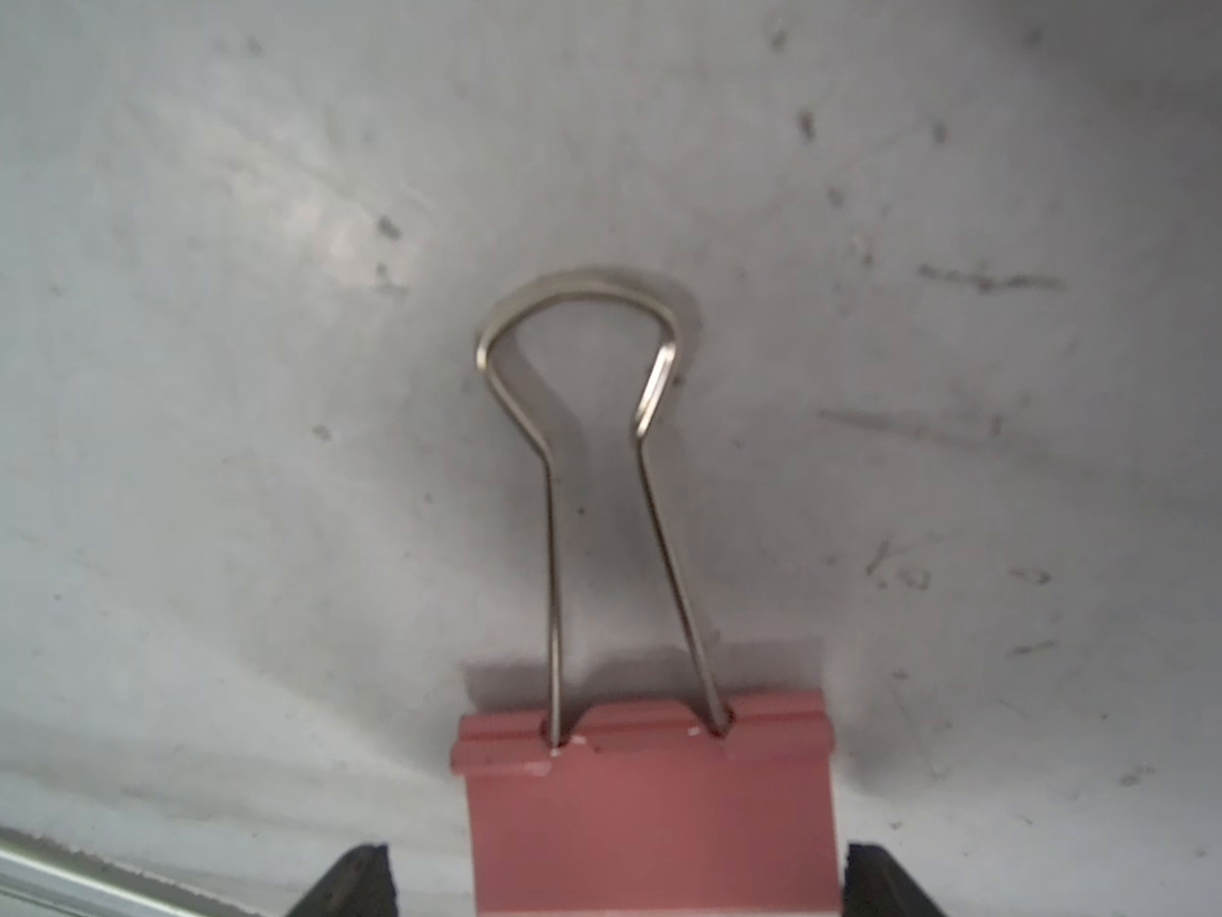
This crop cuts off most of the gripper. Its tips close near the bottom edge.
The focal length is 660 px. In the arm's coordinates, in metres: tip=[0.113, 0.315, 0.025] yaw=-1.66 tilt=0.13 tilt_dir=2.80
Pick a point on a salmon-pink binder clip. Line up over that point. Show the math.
Salmon-pink binder clip: at (653, 814)
Going straight down, the gripper lands at: (624, 883)
Offset right in the image: about 0.004 m
Offset up in the image: about 0.011 m
Image right, in the arm's axes = (cos(yaw), sin(yaw)) = (cos(-1.66), sin(-1.66)) = (-0.089, -0.996)
Image up, in the arm's axes = (-sin(yaw), cos(yaw)) = (0.996, -0.089)
Move = offset right * image right + offset up * image up = 0.004 * (-0.089, -0.996) + 0.011 * (0.996, -0.089) = (0.011, -0.005) m
New position = tip + move = (0.113, 0.315) + (0.011, -0.005) = (0.124, 0.310) m
Distance to move = sqrt(0.011^2 + (-0.005)^2) = 0.012 m
Lined up before the move (within 0.02 m)? 0.012 < 0.02, so yes
